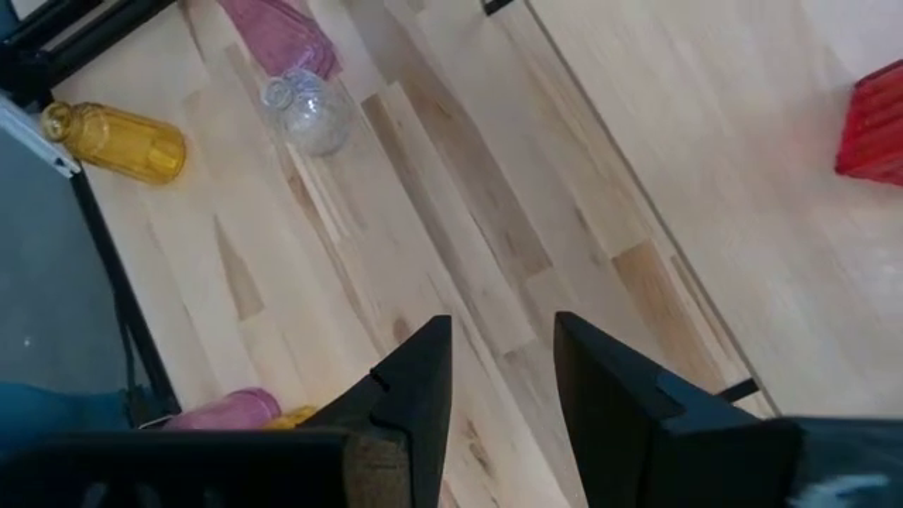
The ribbed pink vase near (246, 409), left of the hand or right of it?

left

Q: Based on the wrist camera image, which vertical direction must the end effector shift to point directly at the ribbed pink vase near (246, 409)?

down

How far ahead of the fingertips, along the approach axis, is the ribbed pink vase near (246, 409)? No need to be exact.

approximately 250 mm

